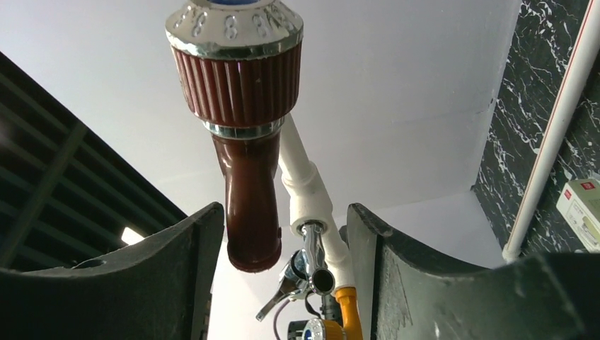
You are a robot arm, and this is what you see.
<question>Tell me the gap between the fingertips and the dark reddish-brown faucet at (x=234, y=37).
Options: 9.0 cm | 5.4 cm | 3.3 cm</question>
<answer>9.0 cm</answer>
